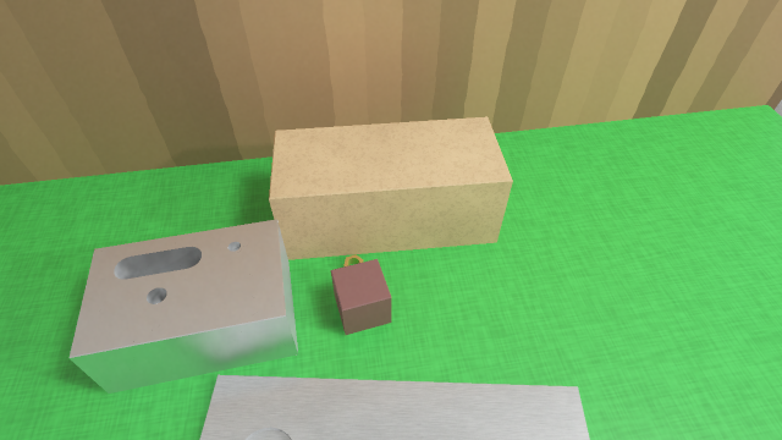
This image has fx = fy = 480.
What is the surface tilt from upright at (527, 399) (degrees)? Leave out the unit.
90
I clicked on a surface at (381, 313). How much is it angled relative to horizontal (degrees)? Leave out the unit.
90
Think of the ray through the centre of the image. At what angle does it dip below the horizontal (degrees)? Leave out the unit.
48
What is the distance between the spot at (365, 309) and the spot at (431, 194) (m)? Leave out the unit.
0.086
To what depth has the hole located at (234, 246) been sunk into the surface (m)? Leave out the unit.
0.006
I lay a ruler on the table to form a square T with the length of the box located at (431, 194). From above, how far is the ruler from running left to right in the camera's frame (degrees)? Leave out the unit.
84
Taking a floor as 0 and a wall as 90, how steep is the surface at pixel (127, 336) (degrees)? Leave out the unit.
0
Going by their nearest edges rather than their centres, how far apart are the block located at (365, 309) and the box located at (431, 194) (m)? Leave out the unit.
0.028
